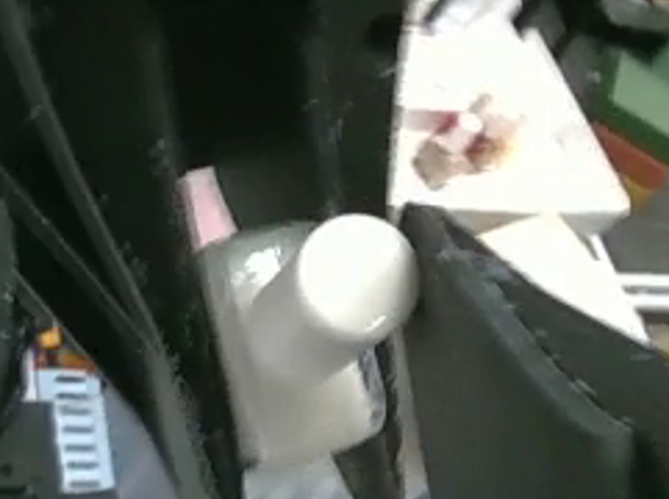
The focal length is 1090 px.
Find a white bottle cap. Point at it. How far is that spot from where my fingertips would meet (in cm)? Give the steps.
Where the fingertips would meet: pixel (198, 226), depth ≈ 14.9 cm
White bottle cap: pixel (340, 298), depth ≈ 14.0 cm
Ahead = object depth - fingertip depth = 14.0 - 14.9 = -0.9 cm
Right of the fingertips ≈ 1.8 cm
Down from the fingertips ≈ 0.8 cm
Total distance = √(ahead² + right² + down²) = √((-0.9)² + 1.8² + 0.8²) = 2.2 cm
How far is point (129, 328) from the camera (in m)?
0.181
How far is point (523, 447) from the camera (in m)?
0.087
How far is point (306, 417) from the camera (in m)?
0.167
